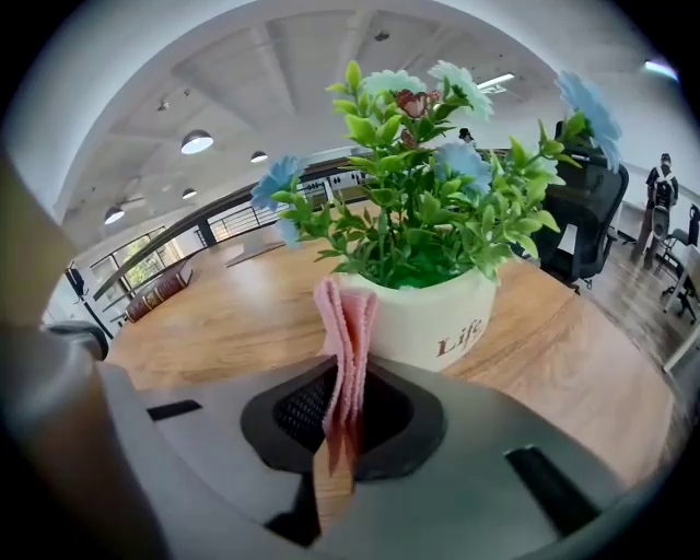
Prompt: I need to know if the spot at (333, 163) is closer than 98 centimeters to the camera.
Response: Yes

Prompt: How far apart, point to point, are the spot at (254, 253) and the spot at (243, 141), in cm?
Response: 647.2 centimeters

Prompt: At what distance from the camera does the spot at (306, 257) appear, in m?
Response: 0.328 meters

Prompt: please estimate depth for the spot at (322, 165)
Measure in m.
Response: 0.748 meters

